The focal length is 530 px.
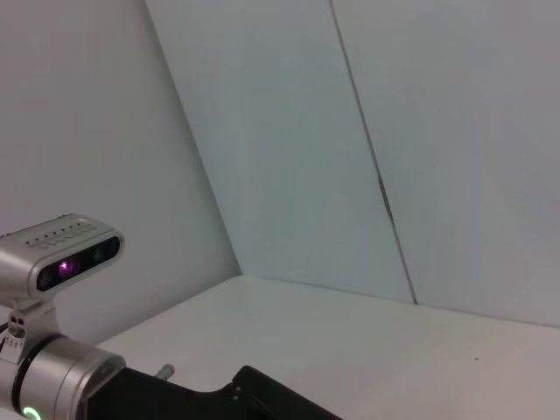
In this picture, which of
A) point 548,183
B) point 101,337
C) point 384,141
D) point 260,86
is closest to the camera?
point 548,183

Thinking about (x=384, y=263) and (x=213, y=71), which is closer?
(x=384, y=263)

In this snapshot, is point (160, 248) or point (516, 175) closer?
point (516, 175)

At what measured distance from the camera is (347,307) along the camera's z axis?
66.0 centimetres

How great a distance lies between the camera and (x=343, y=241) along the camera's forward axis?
66.8cm

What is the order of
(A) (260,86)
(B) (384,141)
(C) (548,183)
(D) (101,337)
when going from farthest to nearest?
(D) (101,337) > (A) (260,86) > (B) (384,141) > (C) (548,183)

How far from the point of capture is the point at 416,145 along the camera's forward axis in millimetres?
523

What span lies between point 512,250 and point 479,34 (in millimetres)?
191

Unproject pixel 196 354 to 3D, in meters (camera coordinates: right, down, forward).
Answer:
(-0.109, 0.174, 0.646)

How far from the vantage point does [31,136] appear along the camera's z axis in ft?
2.52

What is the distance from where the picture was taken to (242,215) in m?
0.85

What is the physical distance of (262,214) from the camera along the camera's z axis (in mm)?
798

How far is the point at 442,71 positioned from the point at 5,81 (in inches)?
23.65

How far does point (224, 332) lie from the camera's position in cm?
69.1

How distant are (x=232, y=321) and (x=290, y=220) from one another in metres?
0.16

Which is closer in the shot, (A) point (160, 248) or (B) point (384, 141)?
(B) point (384, 141)

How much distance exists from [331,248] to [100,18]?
51.3 centimetres

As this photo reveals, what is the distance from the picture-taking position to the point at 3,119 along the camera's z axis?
747mm

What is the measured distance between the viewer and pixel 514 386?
419 mm

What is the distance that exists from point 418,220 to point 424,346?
129 mm

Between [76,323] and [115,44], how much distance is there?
0.44 m

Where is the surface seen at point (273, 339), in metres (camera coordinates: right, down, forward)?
(-0.015, 0.151, 0.630)

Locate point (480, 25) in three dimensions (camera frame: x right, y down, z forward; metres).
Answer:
(0.157, -0.150, 0.431)
